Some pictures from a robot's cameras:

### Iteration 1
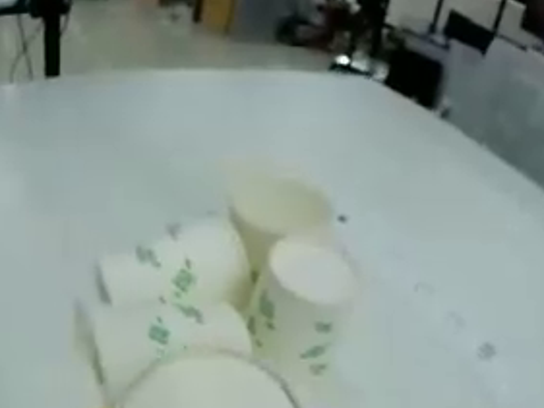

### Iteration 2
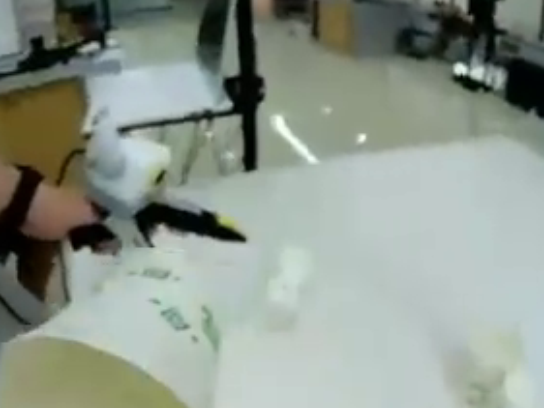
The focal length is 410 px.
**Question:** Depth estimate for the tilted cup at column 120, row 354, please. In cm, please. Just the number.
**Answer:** 9.3

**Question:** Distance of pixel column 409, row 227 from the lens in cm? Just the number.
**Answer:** 68.4

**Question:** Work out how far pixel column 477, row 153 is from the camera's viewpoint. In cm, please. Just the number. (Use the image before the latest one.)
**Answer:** 80.2

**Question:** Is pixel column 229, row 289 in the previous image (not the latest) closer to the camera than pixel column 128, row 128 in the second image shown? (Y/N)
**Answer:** Y.

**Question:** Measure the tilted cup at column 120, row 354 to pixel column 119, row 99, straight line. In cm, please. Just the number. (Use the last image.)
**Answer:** 79.5

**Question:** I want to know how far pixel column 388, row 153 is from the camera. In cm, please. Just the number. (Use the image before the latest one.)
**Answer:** 64.0

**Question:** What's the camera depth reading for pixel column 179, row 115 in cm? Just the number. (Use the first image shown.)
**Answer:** 57.7

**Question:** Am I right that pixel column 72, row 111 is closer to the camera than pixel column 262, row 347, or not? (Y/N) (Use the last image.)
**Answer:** N.

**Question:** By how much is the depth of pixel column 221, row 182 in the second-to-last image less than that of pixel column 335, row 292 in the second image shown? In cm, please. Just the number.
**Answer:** 10.7

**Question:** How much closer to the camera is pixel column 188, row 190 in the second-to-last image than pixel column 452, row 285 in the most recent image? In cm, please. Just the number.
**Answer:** 15.6

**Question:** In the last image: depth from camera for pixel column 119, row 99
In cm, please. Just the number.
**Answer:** 79.3

